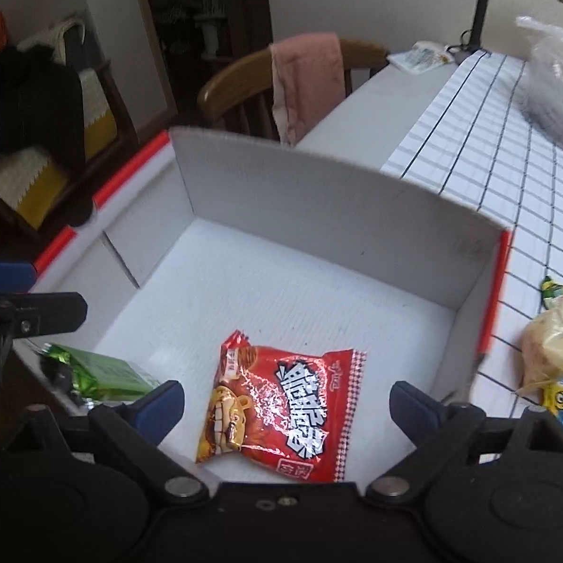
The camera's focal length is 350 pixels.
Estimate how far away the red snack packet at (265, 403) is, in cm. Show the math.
True size ≈ 9.7 cm
Edge pixels: (212, 394), (352, 420)
Apparent size = √((352 - 212)² + (420 - 394)²) = 142 px
Distance from the camera = focal length · true size / apparent size = 350 · 9.7 / 142 = 23.9 cm
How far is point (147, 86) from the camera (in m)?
1.592
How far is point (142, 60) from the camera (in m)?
1.461
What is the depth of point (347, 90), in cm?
67.1
